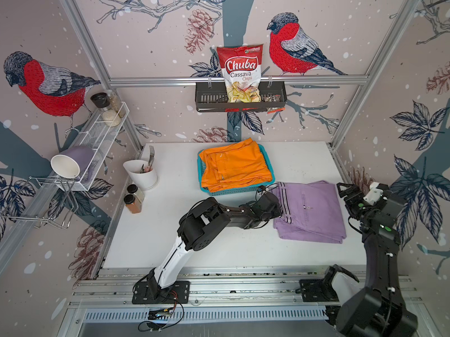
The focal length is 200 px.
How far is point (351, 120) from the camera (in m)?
1.10
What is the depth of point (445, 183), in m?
0.64
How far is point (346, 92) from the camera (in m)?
1.05
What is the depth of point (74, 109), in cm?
77.8
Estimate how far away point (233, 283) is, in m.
0.78
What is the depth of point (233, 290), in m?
0.76
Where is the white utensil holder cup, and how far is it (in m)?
(148, 180), 0.990 m
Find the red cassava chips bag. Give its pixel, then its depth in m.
(240, 65), 0.815 m
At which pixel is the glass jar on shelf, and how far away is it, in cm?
(115, 103), 86.6 cm
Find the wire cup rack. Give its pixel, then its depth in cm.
(43, 201), 59.5 cm
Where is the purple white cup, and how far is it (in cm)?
(71, 163), 61.8 cm
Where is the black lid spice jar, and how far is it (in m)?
(101, 100), 0.795 m
